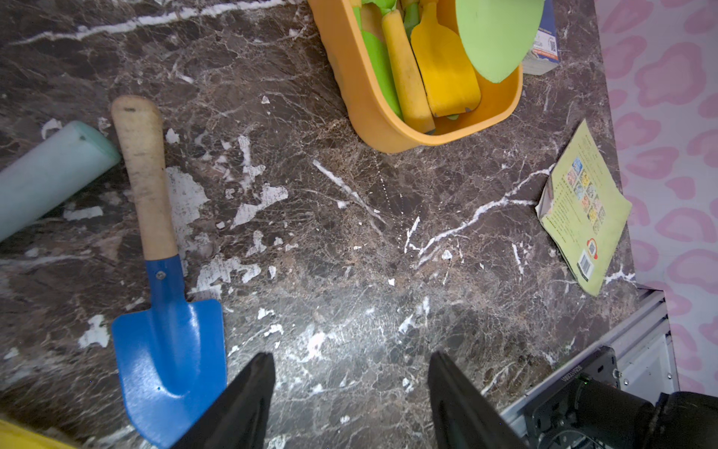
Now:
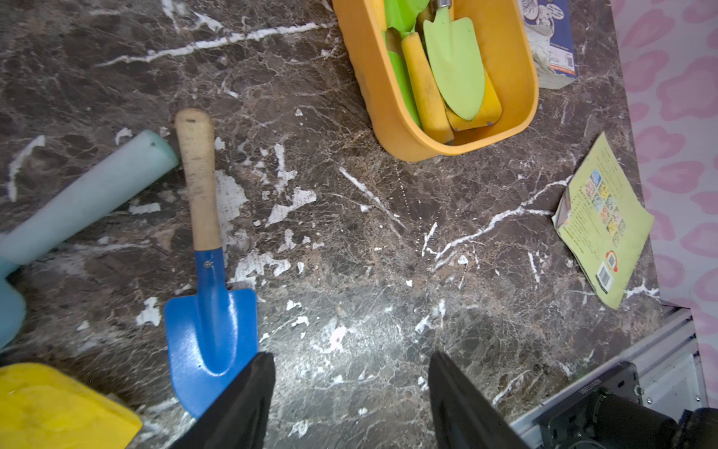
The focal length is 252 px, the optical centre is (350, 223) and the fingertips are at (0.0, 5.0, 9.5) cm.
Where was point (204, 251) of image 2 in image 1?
[157, 261]
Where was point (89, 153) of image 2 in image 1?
[8, 149]
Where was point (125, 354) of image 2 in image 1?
[67, 382]
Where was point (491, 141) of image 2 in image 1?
[475, 129]
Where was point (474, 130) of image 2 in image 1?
[454, 118]
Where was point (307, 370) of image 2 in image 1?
[283, 382]
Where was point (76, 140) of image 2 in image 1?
out of view
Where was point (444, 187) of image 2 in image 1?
[426, 179]
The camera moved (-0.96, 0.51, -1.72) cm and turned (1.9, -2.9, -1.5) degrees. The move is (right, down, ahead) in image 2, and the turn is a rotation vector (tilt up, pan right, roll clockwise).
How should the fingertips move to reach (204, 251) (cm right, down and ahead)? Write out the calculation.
Same point in image 1: (157, 261)
Lens distortion: small
With the camera's turn undone = (157, 261) rotated by (-1.9, 2.9, 1.5) degrees = (175, 263)
Parallax in x = 175 − 204 = -29 px
Pixels from centre = 175 − 350 = -175 px
Depth = (focal length × move right − pixels from centre × move ahead) ÷ parallax = (252 × (-0.96) − (-175) × (-1.72)) ÷ (-29) = (-241.92 − 301) ÷ (-29) = -542.92 ÷ (-29) = 18.7 cm
Right of the camera = (x − centre x) × depth ÷ focal length = (204 − 350) × 18.7 ÷ 252 = -10.8 cm
Down from the camera = (y − centre y) × depth ÷ focal length = (251 − 223) × 18.7 ÷ 252 = 2.1 cm
From the fingertips = (right, down, depth) − fingertips = (-10.8, 2.1, 18.7) − (0.0, 5.0, 9.5) = (-10.8, -2.9, 9.2) cm
Would the fingertips close on that exact spot? no
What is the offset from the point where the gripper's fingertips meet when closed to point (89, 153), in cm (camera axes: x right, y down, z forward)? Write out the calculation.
Same point in image 1: (8, 149)
Lens distortion: small
With the camera's turn undone = (8, 149) rotated by (-1.9, 2.9, 1.5) degrees = (47, 154)
Parallax in x = 47 − 89 = -42 px
Pixels from centre = 47 − 350 = -303 px
Depth = (focal length × move right − pixels from centre × move ahead) ÷ parallax = (252 × (-0.96) − (-303) × (-1.72)) ÷ (-42) = (-241.92 − 521.16) ÷ (-42) = -763.08 ÷ (-42) = 18.2 cm
Right of the camera ≈ -18.9 cm
Down from the camera ≈ -4.8 cm
From the fingertips = (right, down, depth) − fingertips = (-18.9, -4.8, 18.2) − (0.0, 5.0, 9.5) = (-18.9, -9.8, 8.7) cm
Would the fingertips close on that exact spot? no
